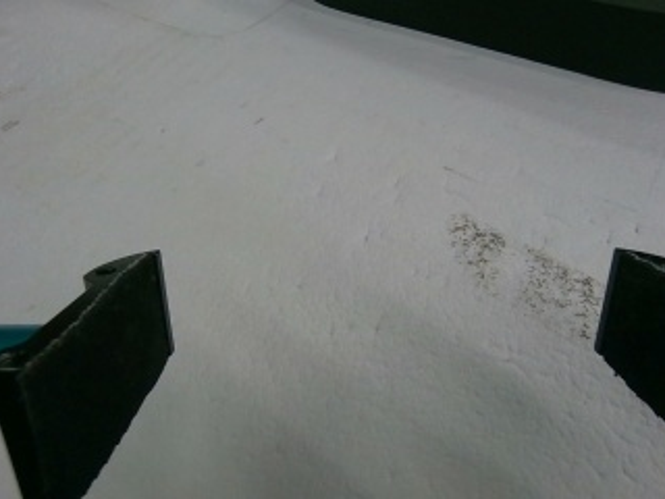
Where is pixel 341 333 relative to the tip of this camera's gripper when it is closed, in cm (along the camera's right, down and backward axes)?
(-0.6, 1.7, -2.4)

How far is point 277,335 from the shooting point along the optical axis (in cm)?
13.8

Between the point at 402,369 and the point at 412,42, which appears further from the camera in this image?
the point at 412,42

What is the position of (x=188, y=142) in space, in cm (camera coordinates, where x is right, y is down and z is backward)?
(-6.3, -4.7, -19.6)

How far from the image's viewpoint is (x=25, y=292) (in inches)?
6.29

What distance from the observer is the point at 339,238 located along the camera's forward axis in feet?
0.51

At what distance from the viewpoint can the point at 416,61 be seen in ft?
0.69

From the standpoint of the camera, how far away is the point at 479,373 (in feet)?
0.41

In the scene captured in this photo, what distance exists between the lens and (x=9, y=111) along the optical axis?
22.8 cm

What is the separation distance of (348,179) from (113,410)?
0.12m

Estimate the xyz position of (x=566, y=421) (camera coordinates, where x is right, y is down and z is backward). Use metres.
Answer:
(0.060, 0.044, -0.114)

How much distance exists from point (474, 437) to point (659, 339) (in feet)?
0.18

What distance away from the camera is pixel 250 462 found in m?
0.12

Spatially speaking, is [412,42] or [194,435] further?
[412,42]

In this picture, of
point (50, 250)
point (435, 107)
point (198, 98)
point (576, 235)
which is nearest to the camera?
point (576, 235)

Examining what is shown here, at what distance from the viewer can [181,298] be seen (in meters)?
0.15

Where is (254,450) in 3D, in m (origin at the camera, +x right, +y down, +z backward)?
(-0.021, 0.053, -0.120)

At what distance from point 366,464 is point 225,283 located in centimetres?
7.2

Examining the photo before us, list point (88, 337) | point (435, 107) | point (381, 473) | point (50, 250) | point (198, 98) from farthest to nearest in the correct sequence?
point (198, 98)
point (435, 107)
point (50, 250)
point (381, 473)
point (88, 337)

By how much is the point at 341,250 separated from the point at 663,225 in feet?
0.34

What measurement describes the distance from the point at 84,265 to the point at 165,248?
0.099 feet

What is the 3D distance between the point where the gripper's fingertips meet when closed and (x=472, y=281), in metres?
0.04

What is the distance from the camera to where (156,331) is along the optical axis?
8.8cm

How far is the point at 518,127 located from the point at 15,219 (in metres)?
0.20

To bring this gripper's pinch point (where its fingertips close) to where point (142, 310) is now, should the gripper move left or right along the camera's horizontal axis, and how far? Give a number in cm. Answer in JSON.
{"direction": "left", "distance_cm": 4.4}

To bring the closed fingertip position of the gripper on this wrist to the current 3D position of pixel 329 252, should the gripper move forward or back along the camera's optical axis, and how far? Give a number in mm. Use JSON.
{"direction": "forward", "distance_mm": 41}

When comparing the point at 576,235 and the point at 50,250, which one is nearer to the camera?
the point at 576,235
